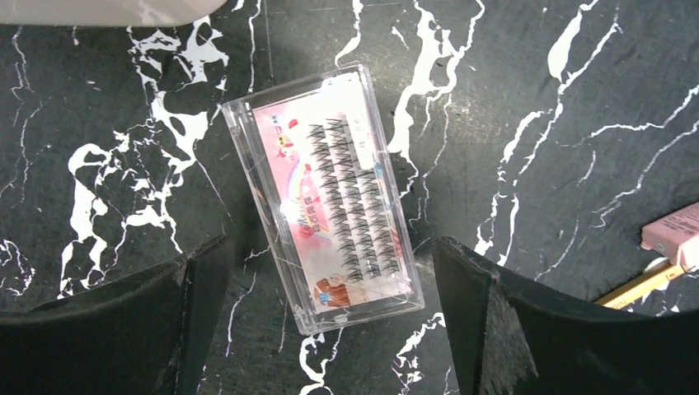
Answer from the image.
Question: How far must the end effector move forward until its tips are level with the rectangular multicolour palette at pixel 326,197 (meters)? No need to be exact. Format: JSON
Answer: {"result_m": 0.03}

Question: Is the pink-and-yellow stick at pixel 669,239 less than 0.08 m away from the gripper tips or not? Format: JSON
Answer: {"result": false}

